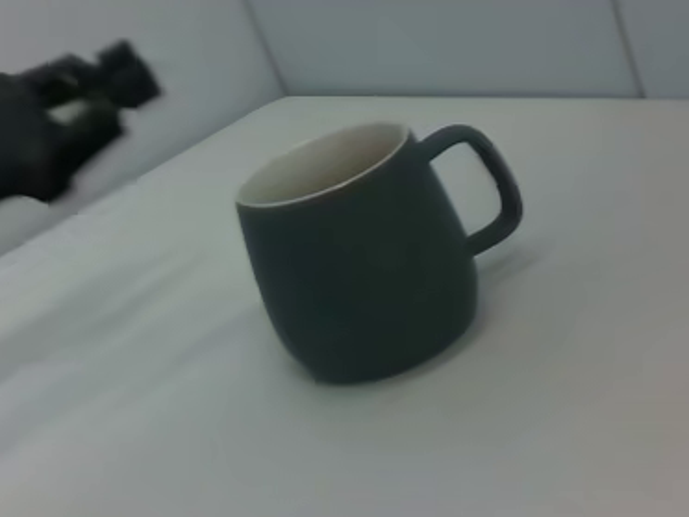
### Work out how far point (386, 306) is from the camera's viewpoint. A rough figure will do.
Around 45 cm

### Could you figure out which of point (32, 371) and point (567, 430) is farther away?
Point (32, 371)

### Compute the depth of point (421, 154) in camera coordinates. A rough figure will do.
Around 46 cm

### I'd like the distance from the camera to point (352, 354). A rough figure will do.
Around 46 cm

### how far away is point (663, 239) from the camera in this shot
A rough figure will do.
Around 49 cm

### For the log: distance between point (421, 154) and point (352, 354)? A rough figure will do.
Around 9 cm

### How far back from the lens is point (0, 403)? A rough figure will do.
Around 58 cm

